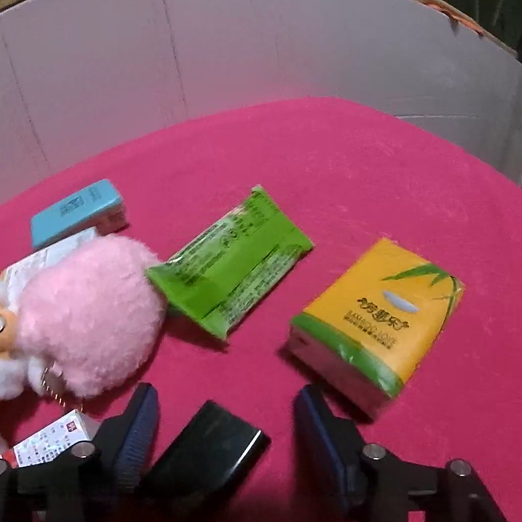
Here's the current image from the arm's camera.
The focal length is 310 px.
the blue box vs the pink fluffy ball closest:
pink fluffy ball
the green packet grasp width (centimeters):
4.4
